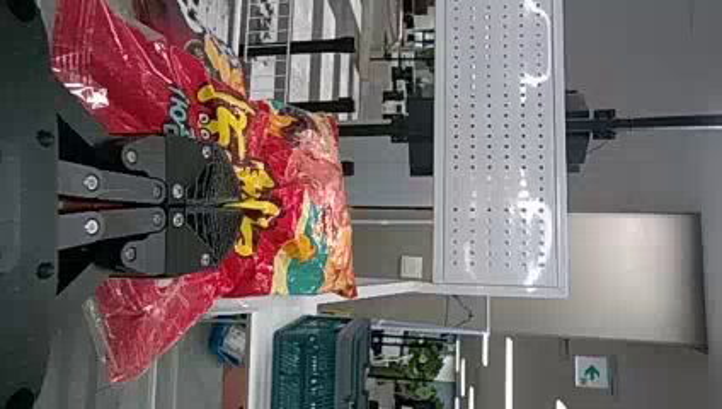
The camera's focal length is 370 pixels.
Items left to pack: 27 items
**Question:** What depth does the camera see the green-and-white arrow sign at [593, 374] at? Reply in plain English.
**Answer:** Around 2.80 meters.

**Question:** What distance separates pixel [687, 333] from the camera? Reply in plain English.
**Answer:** Its depth is about 1.91 meters.

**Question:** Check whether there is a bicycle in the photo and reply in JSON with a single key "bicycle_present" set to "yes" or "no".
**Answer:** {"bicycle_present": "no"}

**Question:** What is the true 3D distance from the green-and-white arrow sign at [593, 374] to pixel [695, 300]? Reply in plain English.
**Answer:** Somewhere around 1.19 meters.

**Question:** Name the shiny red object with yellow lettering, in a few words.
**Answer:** A plastic snack bag

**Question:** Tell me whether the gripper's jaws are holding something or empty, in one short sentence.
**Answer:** The gripper's jaws are holding something.

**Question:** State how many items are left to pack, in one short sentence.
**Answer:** There are 27 items left to pack.

